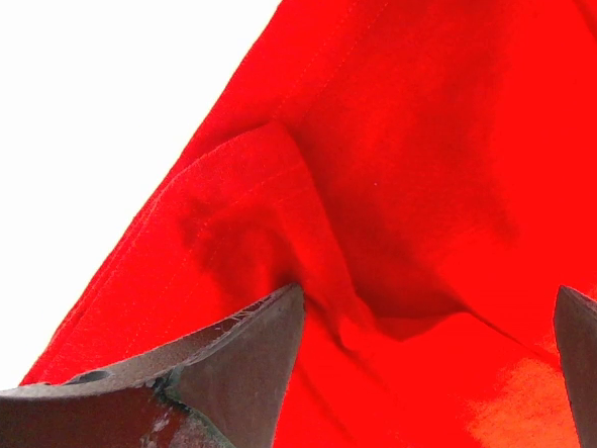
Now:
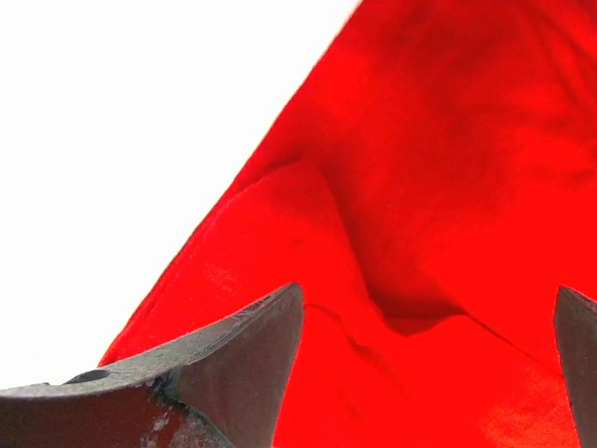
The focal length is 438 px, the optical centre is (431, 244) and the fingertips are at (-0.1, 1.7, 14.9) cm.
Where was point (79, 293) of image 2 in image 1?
out of view
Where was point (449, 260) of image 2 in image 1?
[447, 248]
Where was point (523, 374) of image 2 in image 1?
[531, 376]
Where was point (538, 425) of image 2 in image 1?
[548, 430]
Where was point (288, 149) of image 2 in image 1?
[250, 110]
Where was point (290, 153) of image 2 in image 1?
[252, 115]
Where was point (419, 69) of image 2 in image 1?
[411, 8]
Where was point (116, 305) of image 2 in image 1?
[38, 307]
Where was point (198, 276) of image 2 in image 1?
[143, 272]
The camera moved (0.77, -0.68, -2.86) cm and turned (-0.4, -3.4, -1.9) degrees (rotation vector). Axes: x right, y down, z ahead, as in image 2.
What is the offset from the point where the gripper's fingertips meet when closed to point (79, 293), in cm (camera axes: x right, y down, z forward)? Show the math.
Same point in image 1: out of view, so can't triangulate
Estimated depth ~ 16.6 cm
Right of the camera ~ -13.6 cm
Down from the camera ~ 1.9 cm
From the fingertips = (right, down, depth) - fingertips = (-13.6, 1.9, 16.6) - (-0.1, 1.7, 14.9) = (-13.5, 0.2, 1.7) cm
Between the fingers? no
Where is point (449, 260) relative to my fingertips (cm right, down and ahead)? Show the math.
Same point in image 1: (447, 248)
Lens distortion: small
With the camera's turn undone = (447, 248) rotated by (0.4, 3.4, 1.9) degrees = (473, 246)
Shift in x = 473 - 449 = 24 px
Pixels from centre = 473 - 431 = 42 px
Depth = (focal length * move right - pixels from centre * move ahead) / shift = (438 * 0.77 - 42 * (-2.86)) / 24 = (337.26 - (-120.12)) / 24 = 457.38 / 24 = 19.1 cm
Right of the camera = (x - centre x) * depth / focal length = (449 - 431) * 19.1 / 438 = 0.8 cm
Down from the camera = (y - centre y) * depth / focal length = (260 - 244) * 19.1 / 438 = 0.7 cm
From the fingertips = (right, down, depth) - fingertips = (0.8, 0.7, 19.1) - (-0.1, 1.7, 14.9) = (0.9, -1.0, 4.2) cm
Between the fingers? no
